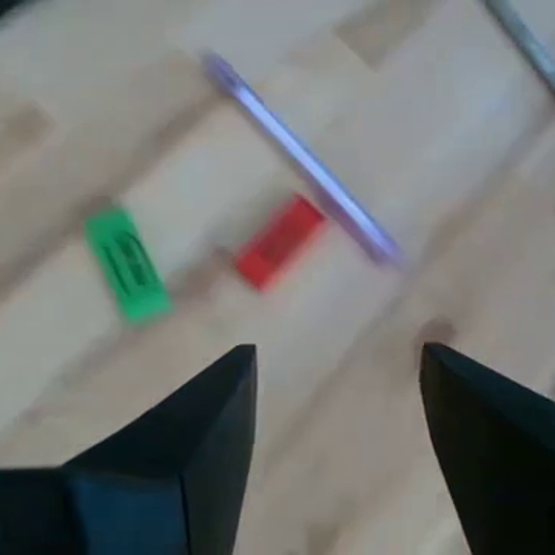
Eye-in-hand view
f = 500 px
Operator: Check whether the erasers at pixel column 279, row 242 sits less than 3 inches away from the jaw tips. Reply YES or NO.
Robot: NO
